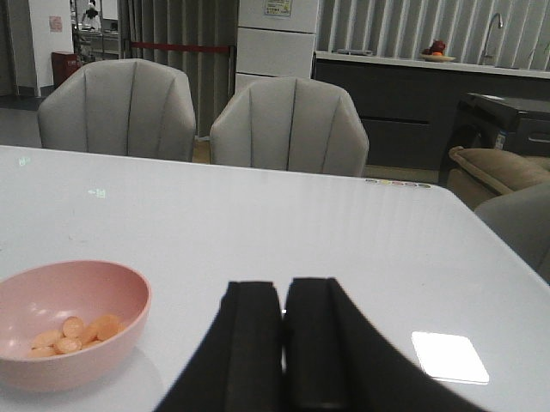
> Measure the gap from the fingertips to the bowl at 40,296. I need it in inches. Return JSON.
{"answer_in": 12.9}
